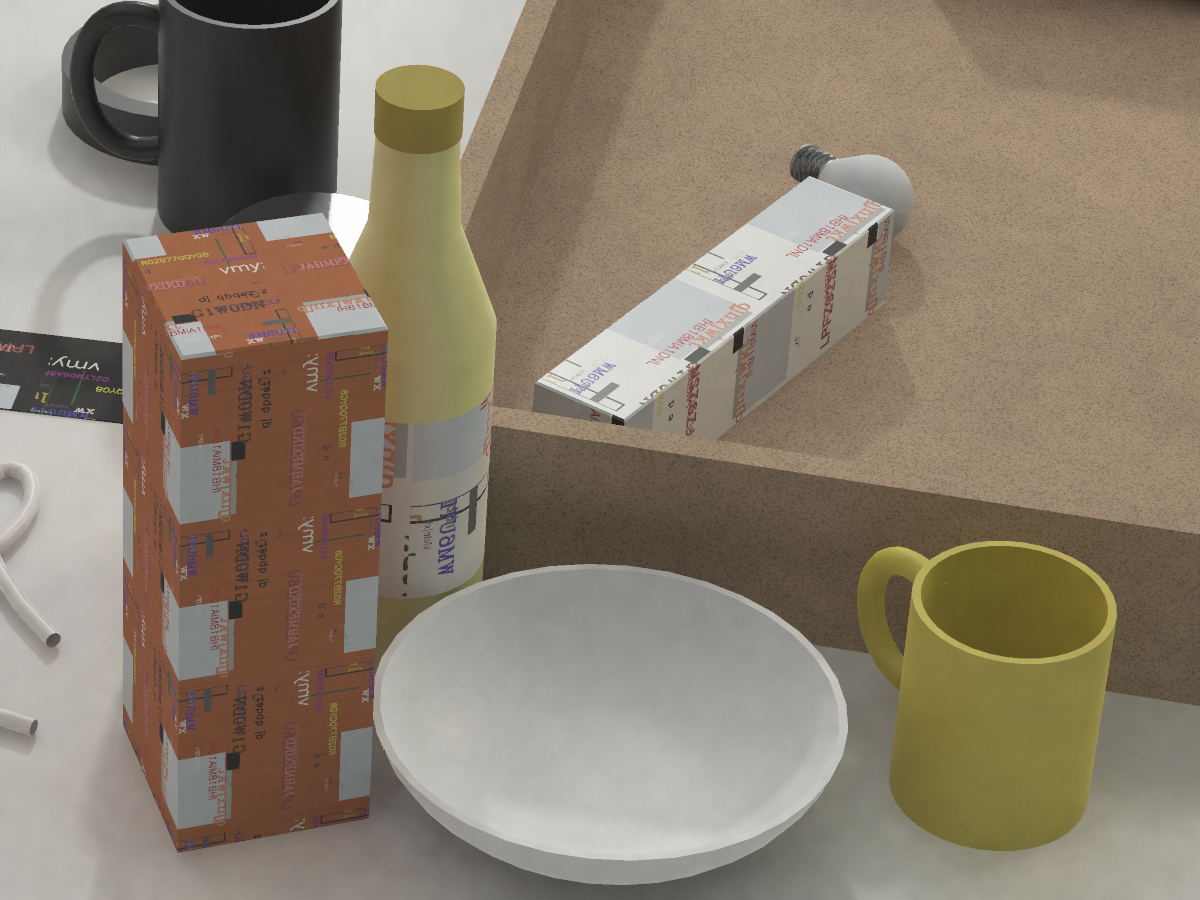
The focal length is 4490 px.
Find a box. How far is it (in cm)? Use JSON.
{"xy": [251, 527], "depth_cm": 145.9}
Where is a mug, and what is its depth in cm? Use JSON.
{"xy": [986, 712], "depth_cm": 152.2}
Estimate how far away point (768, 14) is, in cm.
202.4
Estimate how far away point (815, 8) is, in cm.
203.2
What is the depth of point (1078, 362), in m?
1.805
